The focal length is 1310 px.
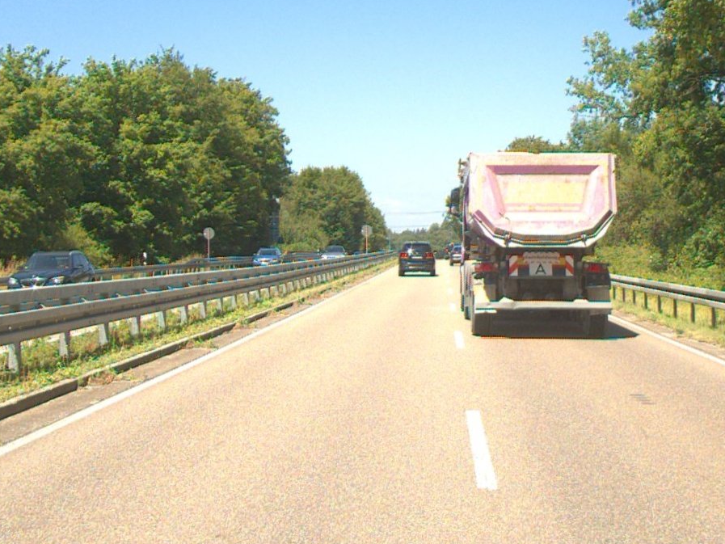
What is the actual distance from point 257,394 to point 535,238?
816 cm

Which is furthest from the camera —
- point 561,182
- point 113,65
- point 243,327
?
point 113,65

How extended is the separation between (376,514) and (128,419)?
194 inches

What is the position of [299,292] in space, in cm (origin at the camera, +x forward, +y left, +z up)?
(3928, 188, -58)

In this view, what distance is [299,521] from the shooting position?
7465mm

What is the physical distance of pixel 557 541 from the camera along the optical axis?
690 centimetres

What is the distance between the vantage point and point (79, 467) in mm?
9311

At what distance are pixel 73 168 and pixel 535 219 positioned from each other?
4322 cm

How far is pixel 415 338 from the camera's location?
22.7m

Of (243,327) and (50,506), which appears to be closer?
(50,506)

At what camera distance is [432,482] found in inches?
344

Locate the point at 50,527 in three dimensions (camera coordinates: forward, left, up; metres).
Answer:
(7.32, 1.72, -1.34)

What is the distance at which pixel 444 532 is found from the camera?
23.7 feet

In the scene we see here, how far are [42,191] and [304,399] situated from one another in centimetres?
5223

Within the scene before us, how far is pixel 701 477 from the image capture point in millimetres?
8811

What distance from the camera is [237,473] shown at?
359 inches

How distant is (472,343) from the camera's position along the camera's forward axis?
69.8ft

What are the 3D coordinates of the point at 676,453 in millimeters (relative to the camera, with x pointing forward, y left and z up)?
(9816, -2380, -1315)

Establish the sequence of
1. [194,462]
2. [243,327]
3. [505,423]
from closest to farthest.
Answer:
[194,462]
[505,423]
[243,327]

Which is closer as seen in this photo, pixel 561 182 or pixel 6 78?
pixel 561 182

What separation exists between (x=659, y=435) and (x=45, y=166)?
51.9 meters

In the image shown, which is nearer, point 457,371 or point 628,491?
point 628,491

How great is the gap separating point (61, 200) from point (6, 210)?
4724 millimetres
